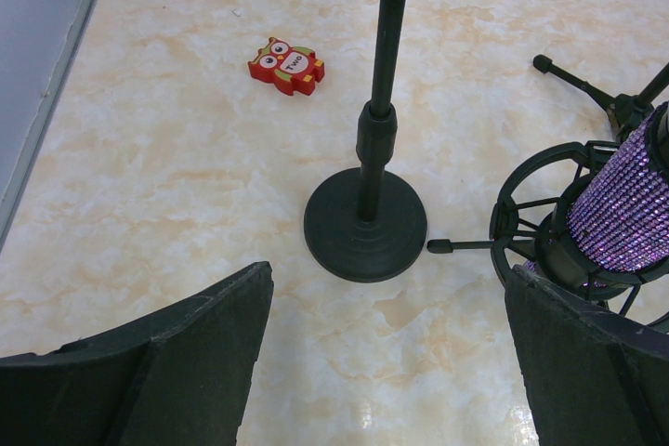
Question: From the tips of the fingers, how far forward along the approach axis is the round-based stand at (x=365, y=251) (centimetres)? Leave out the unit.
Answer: 12.0

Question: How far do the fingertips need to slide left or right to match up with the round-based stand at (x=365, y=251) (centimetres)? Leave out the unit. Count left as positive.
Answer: +1.6

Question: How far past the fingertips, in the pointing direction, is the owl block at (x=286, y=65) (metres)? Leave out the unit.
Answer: 0.315

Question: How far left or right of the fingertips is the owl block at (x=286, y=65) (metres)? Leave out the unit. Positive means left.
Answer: +0.103

